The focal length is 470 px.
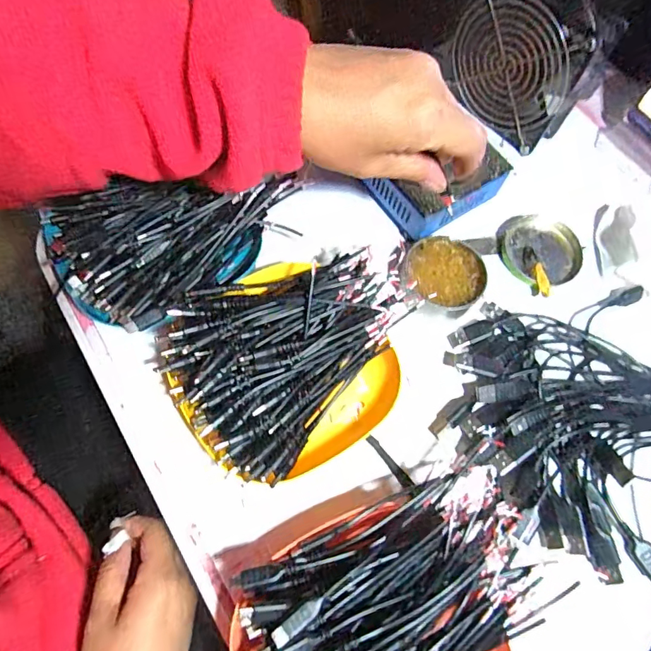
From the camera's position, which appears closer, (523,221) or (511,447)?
(511,447)

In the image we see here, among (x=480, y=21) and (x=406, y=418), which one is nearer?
(x=406, y=418)

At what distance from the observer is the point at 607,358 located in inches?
13.73

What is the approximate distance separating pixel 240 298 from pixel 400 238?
0.518 feet

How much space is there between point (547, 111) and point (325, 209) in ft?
0.69

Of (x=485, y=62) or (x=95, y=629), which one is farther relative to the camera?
(x=485, y=62)

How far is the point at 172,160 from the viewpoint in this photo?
0.25 meters

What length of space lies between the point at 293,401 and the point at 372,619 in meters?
0.13

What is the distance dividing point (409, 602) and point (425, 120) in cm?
25.3

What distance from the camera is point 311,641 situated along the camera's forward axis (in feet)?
0.79

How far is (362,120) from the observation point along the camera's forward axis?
239 mm

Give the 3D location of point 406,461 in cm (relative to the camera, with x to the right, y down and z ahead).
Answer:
(5.6, 9.4, 32.6)

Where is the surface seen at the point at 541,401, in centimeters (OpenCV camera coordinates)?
(15.1, 5.3, 32.9)

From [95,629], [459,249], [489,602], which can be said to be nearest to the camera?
[489,602]

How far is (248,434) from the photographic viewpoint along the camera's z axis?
283 millimetres

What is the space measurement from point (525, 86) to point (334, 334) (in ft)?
0.93

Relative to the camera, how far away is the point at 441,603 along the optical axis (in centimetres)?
25.3

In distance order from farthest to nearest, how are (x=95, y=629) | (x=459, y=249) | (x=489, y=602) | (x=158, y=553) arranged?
(x=459, y=249) > (x=158, y=553) > (x=95, y=629) > (x=489, y=602)

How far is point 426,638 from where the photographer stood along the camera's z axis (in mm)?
250

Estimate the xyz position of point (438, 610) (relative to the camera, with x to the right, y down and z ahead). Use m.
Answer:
(0.061, 0.153, 0.253)

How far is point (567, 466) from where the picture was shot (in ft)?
1.04

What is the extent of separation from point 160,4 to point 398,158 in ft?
0.46

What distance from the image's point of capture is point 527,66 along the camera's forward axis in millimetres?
389
